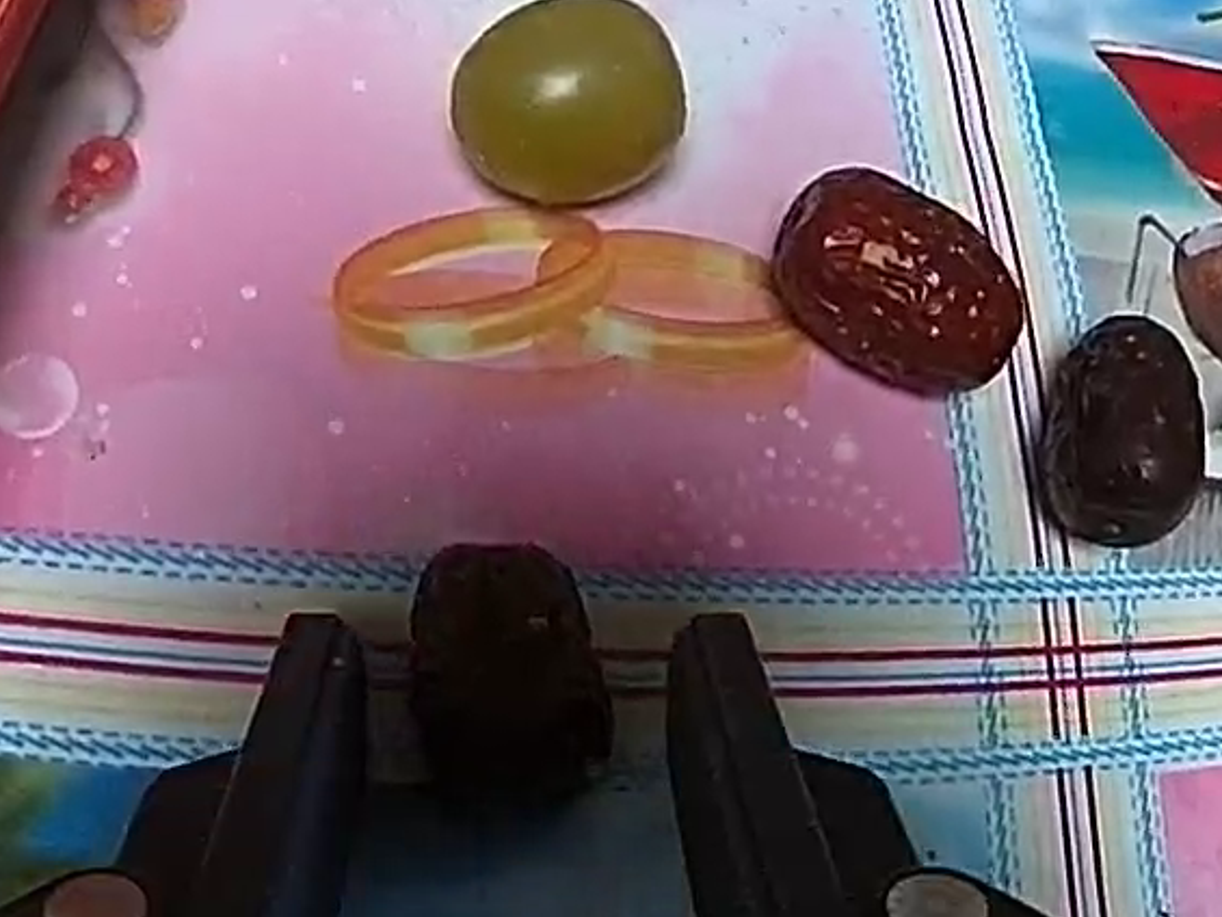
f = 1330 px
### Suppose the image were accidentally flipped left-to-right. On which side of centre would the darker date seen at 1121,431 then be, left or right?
Left

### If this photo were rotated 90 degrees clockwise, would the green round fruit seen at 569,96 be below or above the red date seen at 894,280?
Above

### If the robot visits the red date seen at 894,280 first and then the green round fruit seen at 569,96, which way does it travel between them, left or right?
Left

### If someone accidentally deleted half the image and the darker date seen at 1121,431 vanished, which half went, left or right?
Right

